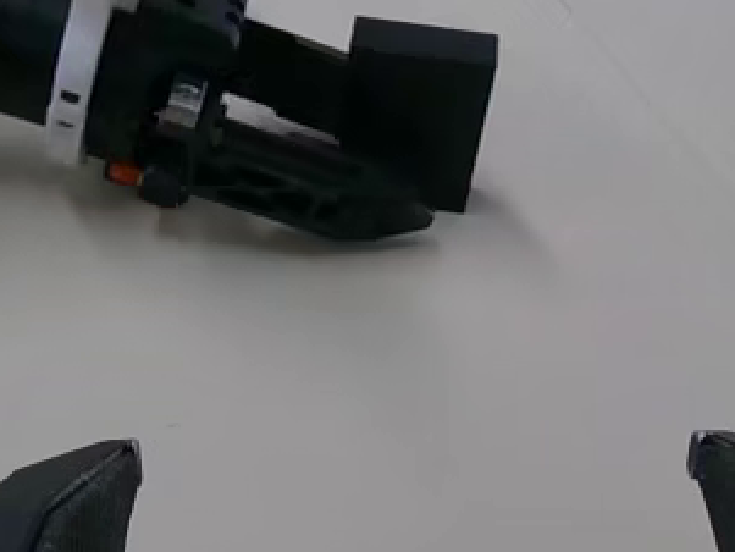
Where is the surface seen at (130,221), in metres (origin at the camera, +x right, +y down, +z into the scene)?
(-0.073, -0.017, 0.298)

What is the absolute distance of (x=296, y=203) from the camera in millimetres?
289

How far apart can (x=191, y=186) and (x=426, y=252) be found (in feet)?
0.245

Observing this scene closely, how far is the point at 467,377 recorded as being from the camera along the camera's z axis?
0.267 m

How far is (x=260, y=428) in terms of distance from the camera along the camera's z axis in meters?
0.245

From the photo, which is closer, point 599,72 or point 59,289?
point 59,289

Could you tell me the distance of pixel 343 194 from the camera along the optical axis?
284 mm

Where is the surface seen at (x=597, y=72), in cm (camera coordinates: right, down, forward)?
(9.1, -8.0, 40.0)

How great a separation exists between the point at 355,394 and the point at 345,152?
78 mm

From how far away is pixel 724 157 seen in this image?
36.5 centimetres

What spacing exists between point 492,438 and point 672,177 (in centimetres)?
14.8

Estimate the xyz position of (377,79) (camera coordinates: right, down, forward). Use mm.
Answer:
(3, -56, 288)

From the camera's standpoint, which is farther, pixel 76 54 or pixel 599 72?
pixel 599 72

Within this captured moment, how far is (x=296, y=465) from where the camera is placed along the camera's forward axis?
0.777ft

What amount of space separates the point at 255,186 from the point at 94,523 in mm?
206

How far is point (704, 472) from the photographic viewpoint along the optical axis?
104 mm

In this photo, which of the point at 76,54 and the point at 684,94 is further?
the point at 684,94

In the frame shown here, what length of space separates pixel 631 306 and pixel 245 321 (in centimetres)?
11.7

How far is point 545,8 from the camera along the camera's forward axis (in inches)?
17.17

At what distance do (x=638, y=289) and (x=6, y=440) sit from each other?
7.52 inches

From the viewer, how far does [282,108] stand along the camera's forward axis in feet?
1.010
